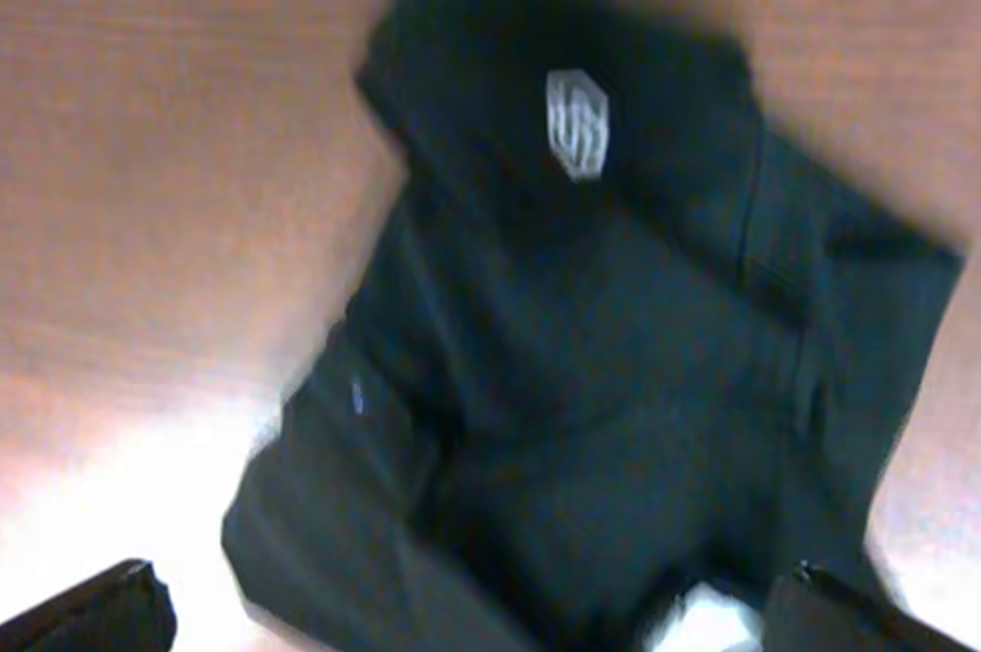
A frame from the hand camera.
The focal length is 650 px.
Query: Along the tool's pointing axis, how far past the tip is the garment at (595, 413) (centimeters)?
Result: Projected onto the approach axis, the distance from the fingertips to the garment at (595, 413) comes to 10.4 centimeters.
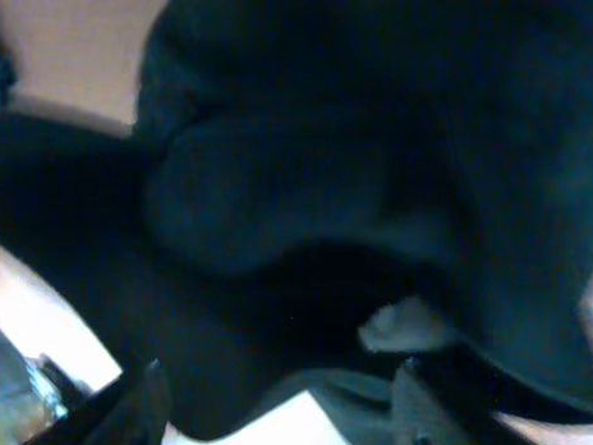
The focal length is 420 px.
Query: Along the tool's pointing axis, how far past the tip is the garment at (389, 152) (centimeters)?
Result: Projected onto the approach axis, the distance from the fingertips to the garment at (389, 152) comes to 7.9 centimeters.
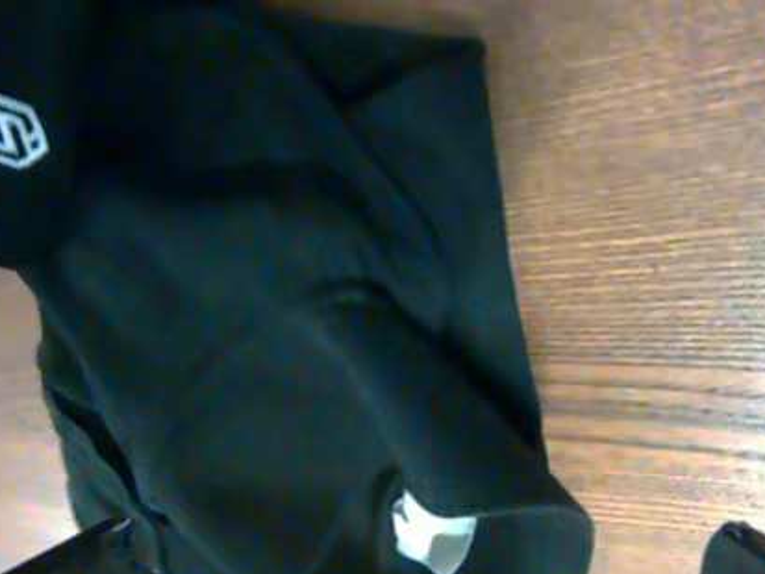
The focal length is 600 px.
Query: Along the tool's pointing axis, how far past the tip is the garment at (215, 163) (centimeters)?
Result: Projected onto the approach axis, the distance from the fingertips to the garment at (215, 163) comes to 10.3 centimeters.
